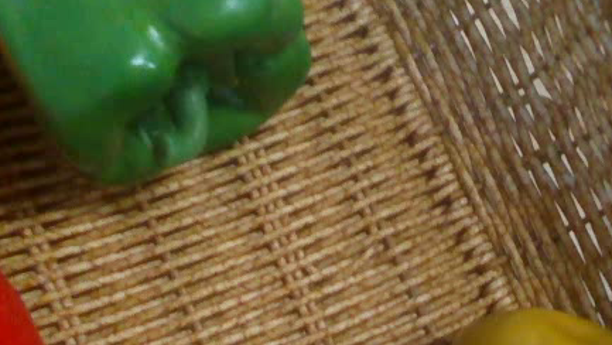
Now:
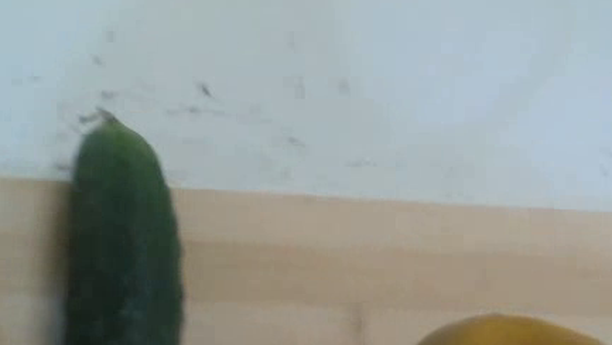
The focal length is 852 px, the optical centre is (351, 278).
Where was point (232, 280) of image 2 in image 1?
out of view
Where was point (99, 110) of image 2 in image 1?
out of view
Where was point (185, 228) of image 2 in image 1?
out of view
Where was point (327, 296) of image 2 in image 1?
out of view
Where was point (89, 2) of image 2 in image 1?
out of view
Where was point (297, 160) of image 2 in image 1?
out of view
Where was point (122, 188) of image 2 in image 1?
out of view
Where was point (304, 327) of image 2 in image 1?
out of view
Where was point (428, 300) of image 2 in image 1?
out of view
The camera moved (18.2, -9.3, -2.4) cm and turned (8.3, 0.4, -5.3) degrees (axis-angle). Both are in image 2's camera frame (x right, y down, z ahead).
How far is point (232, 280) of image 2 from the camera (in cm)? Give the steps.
Same point in image 1: out of view, so can't triangulate
Estimated depth ≈ 31.8 cm
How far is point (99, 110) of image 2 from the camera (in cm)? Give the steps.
Same point in image 1: out of view, so can't triangulate
Estimated depth ≈ 34.0 cm
